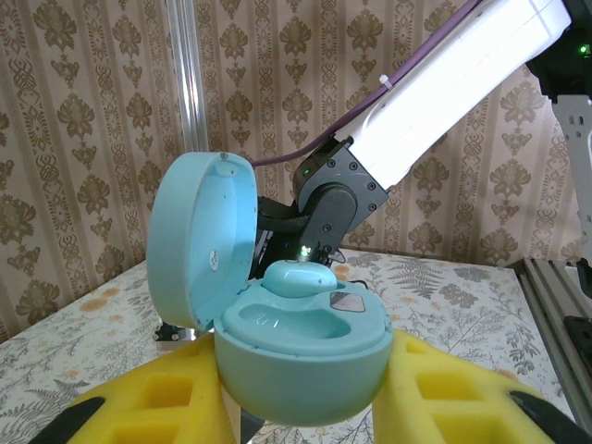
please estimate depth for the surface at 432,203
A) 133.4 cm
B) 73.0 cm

B) 73.0 cm

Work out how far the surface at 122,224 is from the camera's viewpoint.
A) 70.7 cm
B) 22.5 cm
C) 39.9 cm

A) 70.7 cm

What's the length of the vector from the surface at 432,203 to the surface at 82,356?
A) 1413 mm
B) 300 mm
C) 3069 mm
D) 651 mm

D) 651 mm

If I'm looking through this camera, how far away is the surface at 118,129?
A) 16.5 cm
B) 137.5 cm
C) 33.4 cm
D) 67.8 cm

D) 67.8 cm

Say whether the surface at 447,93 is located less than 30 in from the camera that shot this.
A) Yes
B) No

A) Yes

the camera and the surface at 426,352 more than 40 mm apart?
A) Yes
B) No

A) Yes

